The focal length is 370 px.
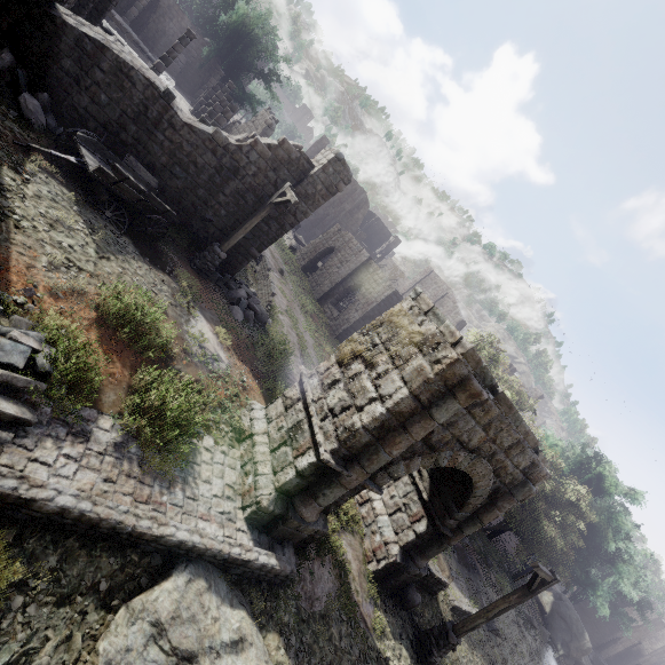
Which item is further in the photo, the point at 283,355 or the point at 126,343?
the point at 283,355

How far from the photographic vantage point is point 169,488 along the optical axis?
23.2ft

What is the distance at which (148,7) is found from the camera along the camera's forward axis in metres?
31.2

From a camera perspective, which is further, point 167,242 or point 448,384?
point 167,242

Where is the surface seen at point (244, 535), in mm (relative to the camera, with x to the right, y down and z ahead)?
(-1828, 4213, 7829)

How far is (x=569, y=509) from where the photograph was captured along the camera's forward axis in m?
21.9

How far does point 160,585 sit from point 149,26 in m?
42.3

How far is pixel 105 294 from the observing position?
838cm

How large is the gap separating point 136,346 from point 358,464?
18.1 ft

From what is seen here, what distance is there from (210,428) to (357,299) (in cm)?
2067

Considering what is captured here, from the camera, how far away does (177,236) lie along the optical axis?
46.2ft

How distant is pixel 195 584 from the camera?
651 centimetres

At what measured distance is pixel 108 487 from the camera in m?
6.13

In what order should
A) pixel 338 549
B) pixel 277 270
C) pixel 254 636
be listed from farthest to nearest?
pixel 277 270, pixel 338 549, pixel 254 636

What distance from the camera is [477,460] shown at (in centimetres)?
938

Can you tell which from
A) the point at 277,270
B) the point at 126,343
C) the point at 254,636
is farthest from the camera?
the point at 277,270

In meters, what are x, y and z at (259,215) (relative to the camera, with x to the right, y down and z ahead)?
(-2.69, -4.33, 13.48)

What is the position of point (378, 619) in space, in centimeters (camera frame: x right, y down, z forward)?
(130, 808, 1055)

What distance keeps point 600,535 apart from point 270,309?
3087 cm

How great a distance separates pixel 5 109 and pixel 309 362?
13353mm

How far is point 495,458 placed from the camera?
9774 mm

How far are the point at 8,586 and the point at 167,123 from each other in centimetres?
1292

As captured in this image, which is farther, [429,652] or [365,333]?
[429,652]
